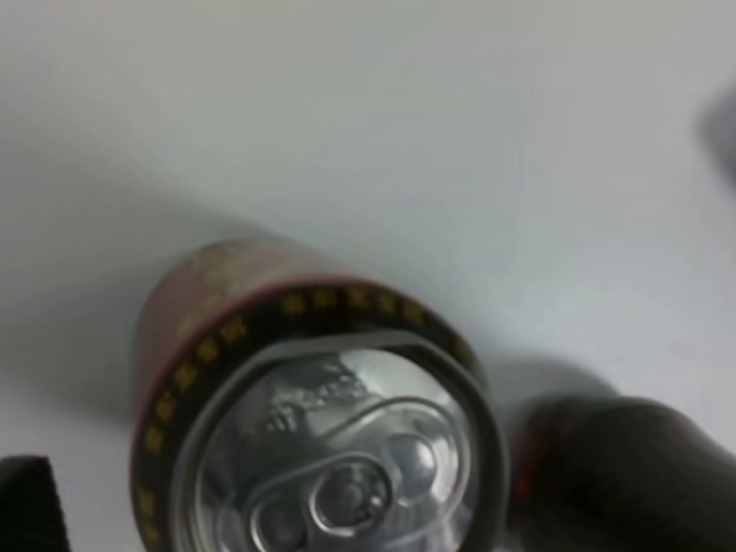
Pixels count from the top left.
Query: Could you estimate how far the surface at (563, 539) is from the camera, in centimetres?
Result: Close to 21.9 cm.
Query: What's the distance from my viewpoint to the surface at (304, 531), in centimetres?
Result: Roughly 13.2 cm from the viewpoint.
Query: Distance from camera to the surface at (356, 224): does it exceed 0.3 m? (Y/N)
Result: N
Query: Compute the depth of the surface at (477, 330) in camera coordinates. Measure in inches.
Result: The camera is 9.9 in from the surface at (477, 330).
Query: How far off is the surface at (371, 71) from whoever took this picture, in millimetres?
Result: Depth: 238 mm.
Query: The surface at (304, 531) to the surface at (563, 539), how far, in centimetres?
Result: ~10.7 cm
